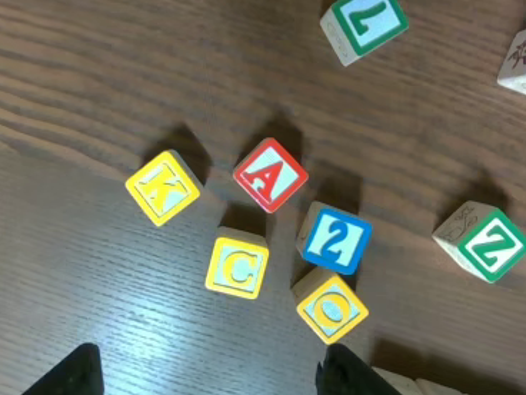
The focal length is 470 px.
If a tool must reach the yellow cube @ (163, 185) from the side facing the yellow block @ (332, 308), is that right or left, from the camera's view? Right
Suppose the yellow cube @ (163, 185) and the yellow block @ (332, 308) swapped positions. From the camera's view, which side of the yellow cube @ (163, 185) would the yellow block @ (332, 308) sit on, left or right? Left
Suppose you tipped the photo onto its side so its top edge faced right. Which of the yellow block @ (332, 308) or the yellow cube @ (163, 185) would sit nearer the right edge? The yellow cube
